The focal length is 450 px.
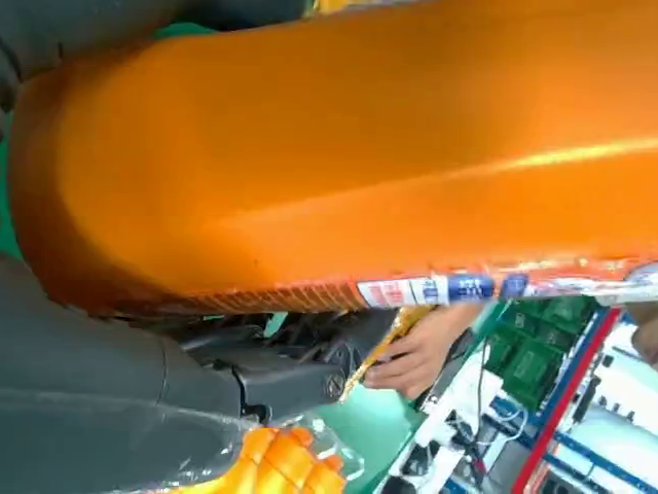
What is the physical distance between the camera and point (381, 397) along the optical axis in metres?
0.587

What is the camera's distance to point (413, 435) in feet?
2.443

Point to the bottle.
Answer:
(381, 153)

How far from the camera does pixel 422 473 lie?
0.806m

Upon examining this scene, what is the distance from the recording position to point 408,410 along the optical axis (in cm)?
68.4

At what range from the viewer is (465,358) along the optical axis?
29.38 inches

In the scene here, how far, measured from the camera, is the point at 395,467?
0.752 m
